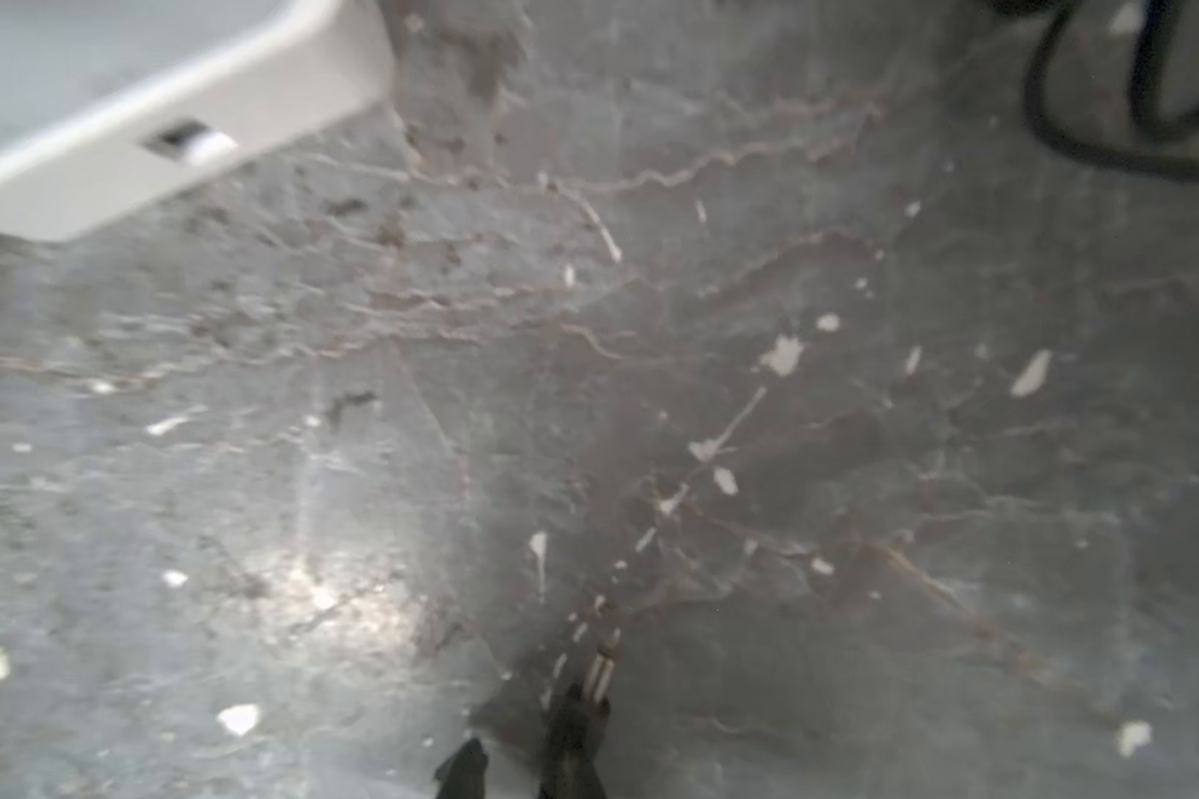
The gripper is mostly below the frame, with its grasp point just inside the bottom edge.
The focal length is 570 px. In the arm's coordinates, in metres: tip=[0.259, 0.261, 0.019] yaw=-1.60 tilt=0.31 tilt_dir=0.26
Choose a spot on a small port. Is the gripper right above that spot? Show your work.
Small port: at (190, 143)
Where the gripper would land: (524, 736)
Gap right in the image ≈ -0.046 m
Gap up in the image ≈ 0.092 m
Image right, in the arm's axes = (cos(yaw), sin(yaw)) = (cos(-1.60), sin(-1.60)) = (-0.029, -1.000)
Image up, in the arm's axes = (-sin(yaw), cos(yaw)) = (1.000, -0.029)
Move = gap right * image right + gap up * image up = -0.046 * (-0.029, -1.000) + 0.092 * (1.000, -0.029) = (0.093, 0.043) m
Goal = tip + move = (0.259, 0.261) + (0.093, 0.043) = (0.352, 0.304) m
Distance to move = sqrt(0.093^2 + 0.043^2) = 0.102 m
Lined up (within 0.02 m)? 0.102 >= 0.02, so no
